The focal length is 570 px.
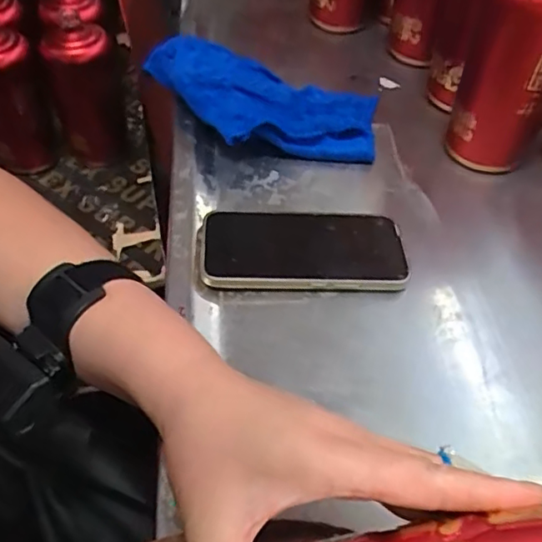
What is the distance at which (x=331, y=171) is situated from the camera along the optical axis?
20.18 inches

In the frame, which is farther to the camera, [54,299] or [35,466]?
[35,466]

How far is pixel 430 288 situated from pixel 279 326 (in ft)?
0.381

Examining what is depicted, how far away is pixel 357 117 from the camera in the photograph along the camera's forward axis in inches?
21.58

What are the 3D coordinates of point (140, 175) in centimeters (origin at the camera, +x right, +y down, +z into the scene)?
(-16.8, -12.3, 72.8)

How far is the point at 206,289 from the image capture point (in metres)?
0.412

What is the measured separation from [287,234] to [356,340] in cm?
9.9

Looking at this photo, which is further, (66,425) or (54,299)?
(66,425)

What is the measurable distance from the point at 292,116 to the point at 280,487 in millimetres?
374

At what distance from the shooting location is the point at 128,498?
0.404m

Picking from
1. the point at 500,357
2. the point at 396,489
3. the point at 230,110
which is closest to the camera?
the point at 396,489

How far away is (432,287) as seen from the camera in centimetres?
42.3

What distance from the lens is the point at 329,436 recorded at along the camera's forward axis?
22.7 centimetres

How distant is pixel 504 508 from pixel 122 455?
0.896 feet

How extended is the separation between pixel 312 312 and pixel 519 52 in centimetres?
30.7

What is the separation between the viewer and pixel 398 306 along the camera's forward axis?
0.414 m

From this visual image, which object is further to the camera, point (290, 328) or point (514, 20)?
point (514, 20)

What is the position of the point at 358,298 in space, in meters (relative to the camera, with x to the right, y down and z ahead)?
(0.064, 0.021, 0.419)

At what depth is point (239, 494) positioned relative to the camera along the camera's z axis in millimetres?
219

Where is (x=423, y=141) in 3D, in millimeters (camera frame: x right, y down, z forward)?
(149, -127, 556)

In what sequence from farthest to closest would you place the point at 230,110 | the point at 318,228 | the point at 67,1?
1. the point at 67,1
2. the point at 230,110
3. the point at 318,228

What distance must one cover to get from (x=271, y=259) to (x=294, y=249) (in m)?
0.022

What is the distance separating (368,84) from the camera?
0.614 meters
